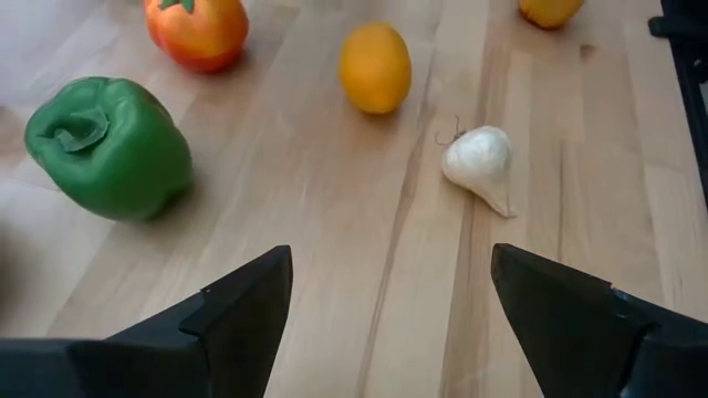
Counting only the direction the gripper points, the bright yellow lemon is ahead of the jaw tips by eighteen centimetres.
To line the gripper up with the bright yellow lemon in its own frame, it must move six centimetres up.
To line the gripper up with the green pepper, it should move fifteen centimetres to the left and two centimetres up.
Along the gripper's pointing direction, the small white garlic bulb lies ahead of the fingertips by fourteen centimetres.
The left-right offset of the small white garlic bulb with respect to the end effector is seven centimetres to the right.
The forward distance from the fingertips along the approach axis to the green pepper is nine centimetres.
